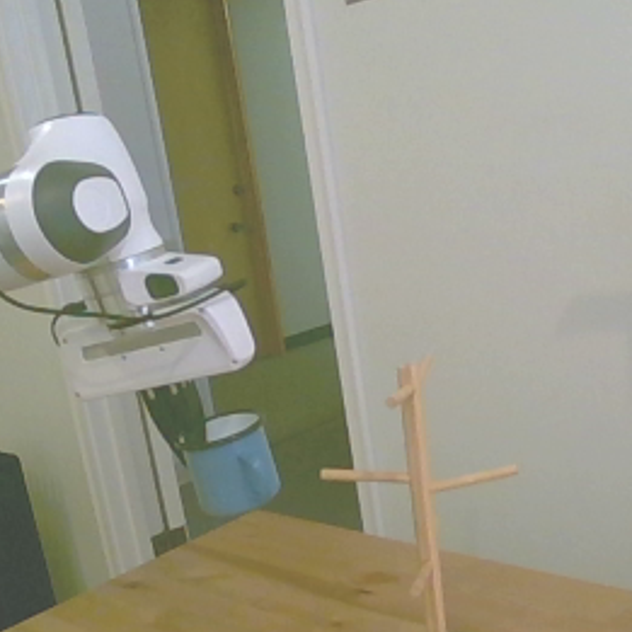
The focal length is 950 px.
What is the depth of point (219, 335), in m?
0.863
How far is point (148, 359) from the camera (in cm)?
90.2
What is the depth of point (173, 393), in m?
0.917
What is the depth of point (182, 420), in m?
0.925
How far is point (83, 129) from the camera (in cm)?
82.2
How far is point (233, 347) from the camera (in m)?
0.865
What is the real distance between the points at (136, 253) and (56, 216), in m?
0.112
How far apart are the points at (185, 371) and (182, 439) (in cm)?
8.0
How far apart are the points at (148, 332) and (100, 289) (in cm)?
6.1
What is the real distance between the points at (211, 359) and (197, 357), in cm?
1.5
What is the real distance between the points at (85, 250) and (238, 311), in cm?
15.6
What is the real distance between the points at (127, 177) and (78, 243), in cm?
11.3
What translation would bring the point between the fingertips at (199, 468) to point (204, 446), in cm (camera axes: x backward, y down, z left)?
0.9, -2.2, -0.7
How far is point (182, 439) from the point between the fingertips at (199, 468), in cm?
3.6
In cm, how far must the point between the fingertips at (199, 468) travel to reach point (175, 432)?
4.7
